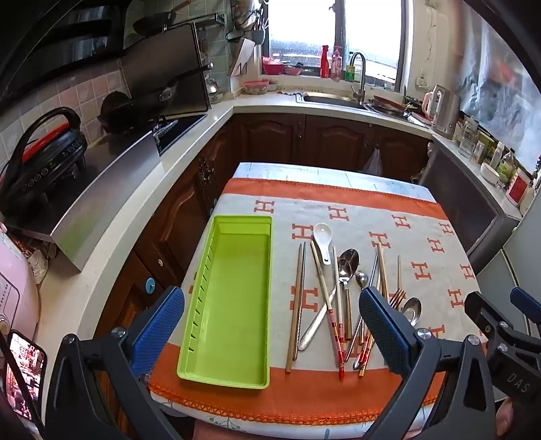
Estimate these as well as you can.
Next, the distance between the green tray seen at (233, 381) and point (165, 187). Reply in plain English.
It comes to 41.4 cm.
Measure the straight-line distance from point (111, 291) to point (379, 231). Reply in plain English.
Roughly 57.1 cm in a straight line.
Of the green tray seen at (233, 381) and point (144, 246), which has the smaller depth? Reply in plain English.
That would be the green tray seen at (233, 381).
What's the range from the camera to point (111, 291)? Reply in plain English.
It's roughly 28.3 cm from the lens.
